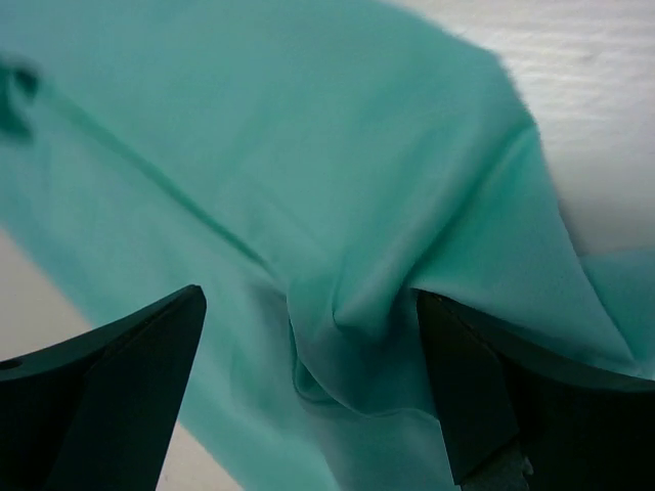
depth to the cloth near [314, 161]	6 in
